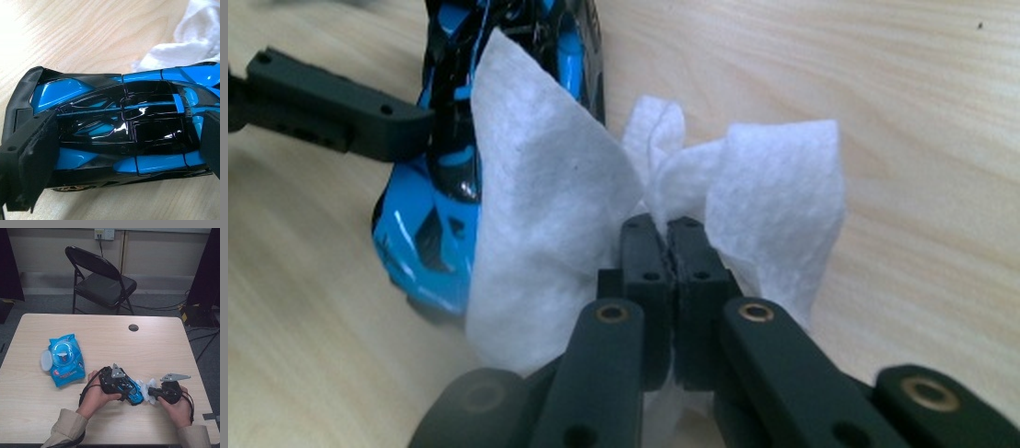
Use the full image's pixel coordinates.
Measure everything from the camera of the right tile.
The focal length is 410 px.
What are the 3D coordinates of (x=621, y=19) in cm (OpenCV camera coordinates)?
(-0.1, -9.0, 17.8)

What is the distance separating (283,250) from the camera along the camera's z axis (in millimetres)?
152

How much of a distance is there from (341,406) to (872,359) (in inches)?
5.62

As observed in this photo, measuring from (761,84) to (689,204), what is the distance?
77 millimetres

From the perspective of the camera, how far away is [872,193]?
114 millimetres

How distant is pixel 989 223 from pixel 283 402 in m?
0.204

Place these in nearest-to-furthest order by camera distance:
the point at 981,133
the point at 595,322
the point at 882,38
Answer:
1. the point at 595,322
2. the point at 981,133
3. the point at 882,38

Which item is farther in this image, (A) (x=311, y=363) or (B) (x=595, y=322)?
(A) (x=311, y=363)

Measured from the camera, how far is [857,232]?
0.359ft

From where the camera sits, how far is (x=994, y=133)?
0.115 metres

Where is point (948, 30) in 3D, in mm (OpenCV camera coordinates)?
(110, -65, 137)

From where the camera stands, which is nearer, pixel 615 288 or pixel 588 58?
pixel 615 288

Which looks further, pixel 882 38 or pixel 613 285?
pixel 882 38

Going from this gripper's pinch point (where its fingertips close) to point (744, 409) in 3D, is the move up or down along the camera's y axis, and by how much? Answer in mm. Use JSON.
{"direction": "down", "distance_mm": 22}

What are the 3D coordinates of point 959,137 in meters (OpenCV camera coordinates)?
(0.098, -0.025, 0.117)

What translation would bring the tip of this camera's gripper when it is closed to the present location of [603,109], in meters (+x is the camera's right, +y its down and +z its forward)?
(-0.015, -0.046, 0.029)

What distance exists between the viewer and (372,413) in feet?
0.369

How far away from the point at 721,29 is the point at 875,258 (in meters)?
0.106

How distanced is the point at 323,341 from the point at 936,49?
0.221 m

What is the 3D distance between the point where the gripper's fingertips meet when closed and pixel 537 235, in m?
0.043

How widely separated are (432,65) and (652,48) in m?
0.084

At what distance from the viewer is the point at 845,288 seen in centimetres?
10.3

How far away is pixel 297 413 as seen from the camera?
0.118 metres

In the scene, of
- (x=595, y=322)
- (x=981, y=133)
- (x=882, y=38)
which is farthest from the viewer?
(x=882, y=38)

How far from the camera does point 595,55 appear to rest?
148 millimetres

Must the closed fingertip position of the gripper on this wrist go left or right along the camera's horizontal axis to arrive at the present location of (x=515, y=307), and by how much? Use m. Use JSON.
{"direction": "left", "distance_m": 0.030}

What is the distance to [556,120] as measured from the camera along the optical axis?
77 mm
